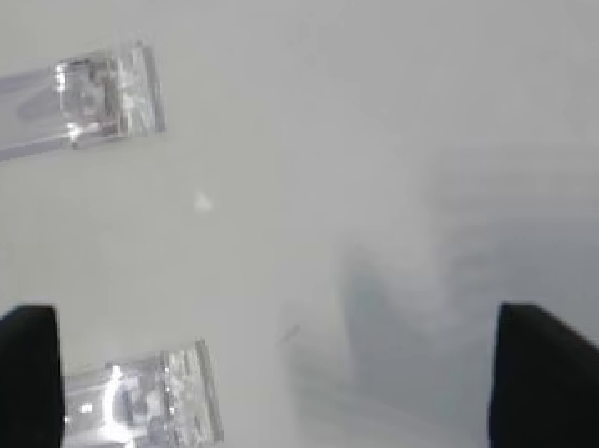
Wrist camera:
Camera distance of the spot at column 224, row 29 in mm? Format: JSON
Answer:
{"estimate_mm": 331}
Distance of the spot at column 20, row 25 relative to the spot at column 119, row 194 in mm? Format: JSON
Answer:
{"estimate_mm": 84}
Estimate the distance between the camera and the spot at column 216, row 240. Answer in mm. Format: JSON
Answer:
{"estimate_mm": 320}
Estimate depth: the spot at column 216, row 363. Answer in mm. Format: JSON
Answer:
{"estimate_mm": 313}
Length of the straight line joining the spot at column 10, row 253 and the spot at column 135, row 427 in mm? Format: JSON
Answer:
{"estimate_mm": 84}
